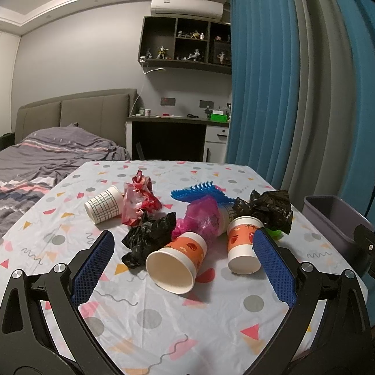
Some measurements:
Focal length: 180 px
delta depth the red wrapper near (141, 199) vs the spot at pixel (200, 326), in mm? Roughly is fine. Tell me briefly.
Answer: Close to 194 mm.
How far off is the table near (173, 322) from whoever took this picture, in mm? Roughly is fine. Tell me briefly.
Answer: 179 mm, roughly.
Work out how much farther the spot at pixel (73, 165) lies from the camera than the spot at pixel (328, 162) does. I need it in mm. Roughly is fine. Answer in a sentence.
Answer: It's 461 mm deeper.
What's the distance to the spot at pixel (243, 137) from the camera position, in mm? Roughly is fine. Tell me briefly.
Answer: About 1223 mm.
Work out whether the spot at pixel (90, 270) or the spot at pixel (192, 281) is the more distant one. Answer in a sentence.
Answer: The farther one is the spot at pixel (192, 281).
